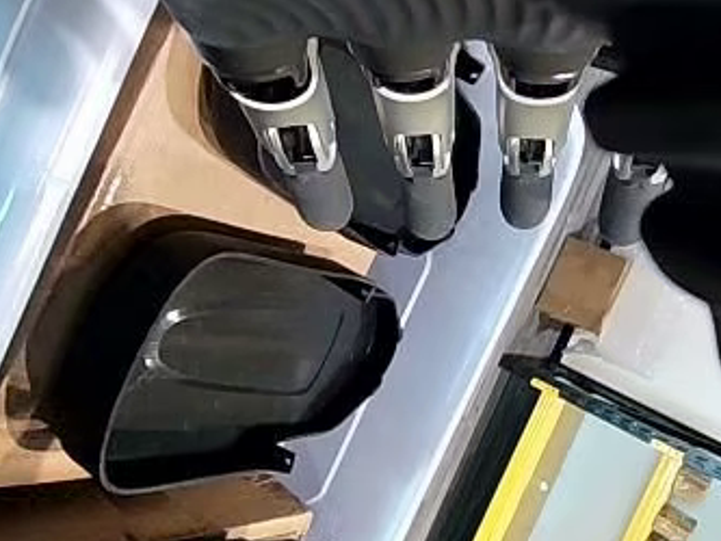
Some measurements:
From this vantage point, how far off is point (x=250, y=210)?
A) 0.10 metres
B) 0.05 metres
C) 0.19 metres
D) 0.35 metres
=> D)
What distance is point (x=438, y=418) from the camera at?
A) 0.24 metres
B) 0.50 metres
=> B)
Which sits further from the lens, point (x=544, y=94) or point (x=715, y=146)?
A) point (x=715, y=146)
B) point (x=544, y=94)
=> B)
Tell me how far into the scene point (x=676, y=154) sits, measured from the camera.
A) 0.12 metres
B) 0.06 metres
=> B)
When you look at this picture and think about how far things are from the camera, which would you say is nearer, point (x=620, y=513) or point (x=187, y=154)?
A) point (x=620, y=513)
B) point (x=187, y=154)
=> B)
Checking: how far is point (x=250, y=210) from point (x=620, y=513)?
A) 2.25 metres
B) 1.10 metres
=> B)
